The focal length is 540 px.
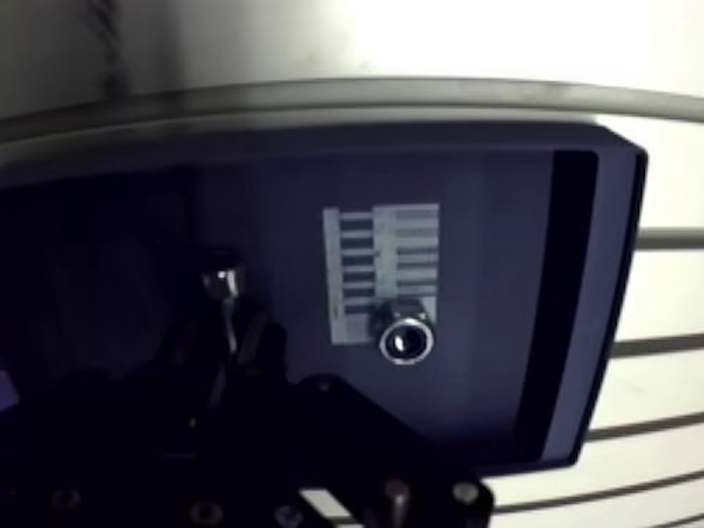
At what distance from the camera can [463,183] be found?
0.526 ft

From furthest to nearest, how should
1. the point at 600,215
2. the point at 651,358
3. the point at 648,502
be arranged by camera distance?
the point at 648,502 > the point at 651,358 > the point at 600,215

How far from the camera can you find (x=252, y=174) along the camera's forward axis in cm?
15.7

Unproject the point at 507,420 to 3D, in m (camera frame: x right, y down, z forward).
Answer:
(0.063, 0.063, 0.205)

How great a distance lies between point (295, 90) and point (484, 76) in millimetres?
57

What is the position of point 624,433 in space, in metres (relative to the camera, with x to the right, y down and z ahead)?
(0.133, 0.080, 0.227)

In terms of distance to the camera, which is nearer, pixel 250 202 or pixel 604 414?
pixel 250 202

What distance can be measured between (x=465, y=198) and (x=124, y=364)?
138 mm

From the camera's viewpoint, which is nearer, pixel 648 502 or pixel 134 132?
pixel 134 132

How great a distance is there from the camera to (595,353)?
0.165 m

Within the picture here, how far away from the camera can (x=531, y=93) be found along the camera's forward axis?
0.516 ft

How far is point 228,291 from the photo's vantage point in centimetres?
15.9

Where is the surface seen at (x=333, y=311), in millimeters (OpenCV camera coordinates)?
(-6, 16, 180)

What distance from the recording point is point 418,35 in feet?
0.477

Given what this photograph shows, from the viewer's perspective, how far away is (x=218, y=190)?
0.523 feet

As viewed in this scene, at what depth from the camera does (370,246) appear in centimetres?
16.9

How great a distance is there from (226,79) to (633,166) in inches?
4.70

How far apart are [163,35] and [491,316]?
14.0cm

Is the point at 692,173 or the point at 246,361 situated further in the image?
the point at 692,173

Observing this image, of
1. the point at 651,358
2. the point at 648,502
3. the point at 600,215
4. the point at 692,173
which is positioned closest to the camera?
the point at 600,215

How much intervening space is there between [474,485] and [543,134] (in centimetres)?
9.4

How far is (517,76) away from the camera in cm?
15.1

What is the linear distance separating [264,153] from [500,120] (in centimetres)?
7.4
